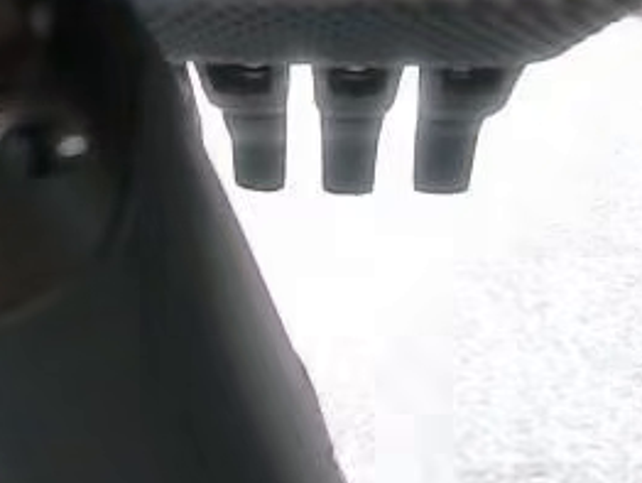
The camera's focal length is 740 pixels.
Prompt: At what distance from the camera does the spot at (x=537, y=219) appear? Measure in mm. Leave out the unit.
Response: 632

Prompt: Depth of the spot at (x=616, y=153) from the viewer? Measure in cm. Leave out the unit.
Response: 63.6

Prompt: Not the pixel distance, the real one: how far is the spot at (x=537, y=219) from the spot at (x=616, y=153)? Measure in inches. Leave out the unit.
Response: 3.4

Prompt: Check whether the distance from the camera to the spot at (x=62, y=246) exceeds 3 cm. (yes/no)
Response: yes

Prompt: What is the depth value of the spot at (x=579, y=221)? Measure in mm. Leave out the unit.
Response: 610

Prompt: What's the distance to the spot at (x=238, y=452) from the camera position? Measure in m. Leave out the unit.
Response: 0.083

